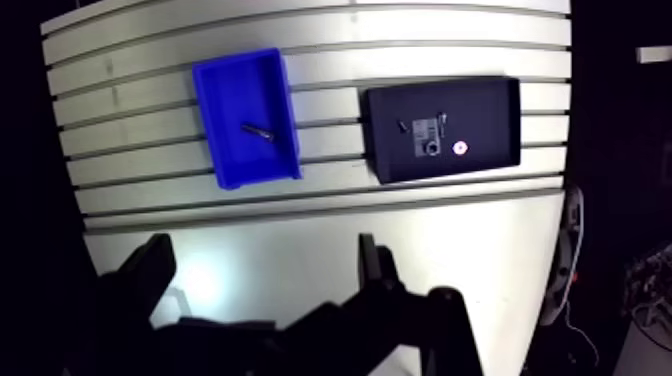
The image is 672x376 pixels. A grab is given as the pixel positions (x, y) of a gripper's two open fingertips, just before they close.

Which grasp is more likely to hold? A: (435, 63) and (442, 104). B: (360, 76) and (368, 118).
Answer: A

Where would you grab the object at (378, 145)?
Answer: [[448, 162], [449, 183]]

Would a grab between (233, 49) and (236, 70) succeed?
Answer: Yes

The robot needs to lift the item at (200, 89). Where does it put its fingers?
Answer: [[196, 137], [237, 117]]

